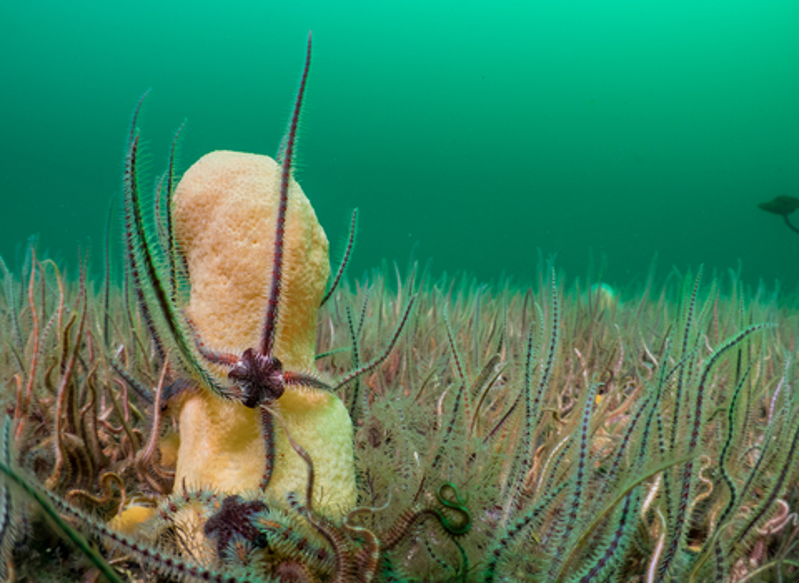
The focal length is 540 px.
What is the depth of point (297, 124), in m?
0.16
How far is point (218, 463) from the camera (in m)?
0.16
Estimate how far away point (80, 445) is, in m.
0.17
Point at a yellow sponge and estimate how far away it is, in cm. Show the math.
Pixel: (237, 322)
Endpoints: (230, 152), (283, 498)
Apparent size = √((283 − 230)² + (498 − 152)²) = 350 px
Physical size ≈ 11.0 cm
Depth = focal length × physical size ÷ apparent size = 540 × 11.0 ÷ 350 = 17.0 cm
